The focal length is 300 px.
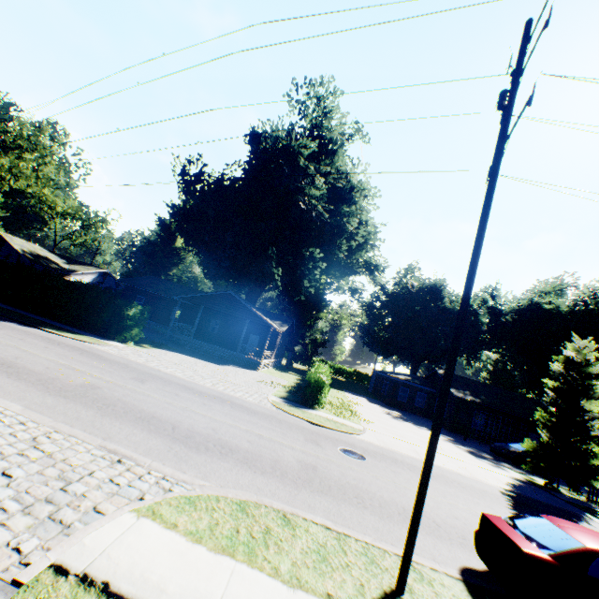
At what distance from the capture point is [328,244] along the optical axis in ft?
132

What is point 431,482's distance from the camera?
11.7m

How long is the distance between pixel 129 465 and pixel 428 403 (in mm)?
34469

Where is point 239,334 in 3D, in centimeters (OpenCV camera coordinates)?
(-700, 407, 3475)

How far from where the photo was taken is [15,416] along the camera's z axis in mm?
6969

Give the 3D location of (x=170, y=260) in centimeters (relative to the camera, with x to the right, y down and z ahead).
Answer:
(-2261, -682, 5262)

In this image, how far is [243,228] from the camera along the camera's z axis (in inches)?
1236

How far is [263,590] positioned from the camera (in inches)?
168

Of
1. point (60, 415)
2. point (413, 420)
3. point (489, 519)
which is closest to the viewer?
point (489, 519)

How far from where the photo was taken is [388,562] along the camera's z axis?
5762 millimetres

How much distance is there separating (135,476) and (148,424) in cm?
298

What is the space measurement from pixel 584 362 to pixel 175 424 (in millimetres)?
22068

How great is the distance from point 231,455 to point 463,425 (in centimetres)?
2835

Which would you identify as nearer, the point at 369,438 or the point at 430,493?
the point at 430,493

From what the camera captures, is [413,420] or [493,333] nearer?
[413,420]

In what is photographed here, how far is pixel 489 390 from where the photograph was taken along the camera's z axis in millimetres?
32219

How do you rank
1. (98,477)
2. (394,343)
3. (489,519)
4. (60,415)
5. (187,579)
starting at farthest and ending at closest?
1. (394,343)
2. (60,415)
3. (489,519)
4. (98,477)
5. (187,579)

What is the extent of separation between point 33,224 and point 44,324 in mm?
83609

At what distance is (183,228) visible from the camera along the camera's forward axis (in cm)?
3728

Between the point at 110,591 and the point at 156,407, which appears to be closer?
the point at 110,591

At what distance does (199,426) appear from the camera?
9984 mm

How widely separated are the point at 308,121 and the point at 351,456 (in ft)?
107

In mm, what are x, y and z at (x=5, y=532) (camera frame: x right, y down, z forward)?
(-3935, 3109, 4004)
